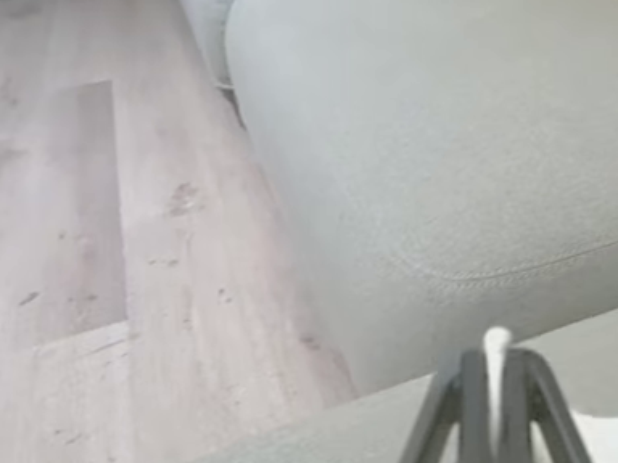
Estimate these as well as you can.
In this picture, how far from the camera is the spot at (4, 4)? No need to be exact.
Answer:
3.3 metres
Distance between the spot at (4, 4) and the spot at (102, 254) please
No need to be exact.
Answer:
2.2 metres
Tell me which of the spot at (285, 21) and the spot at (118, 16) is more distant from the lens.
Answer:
the spot at (118, 16)
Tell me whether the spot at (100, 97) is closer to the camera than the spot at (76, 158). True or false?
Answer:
false
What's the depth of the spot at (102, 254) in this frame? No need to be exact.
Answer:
1.4 metres
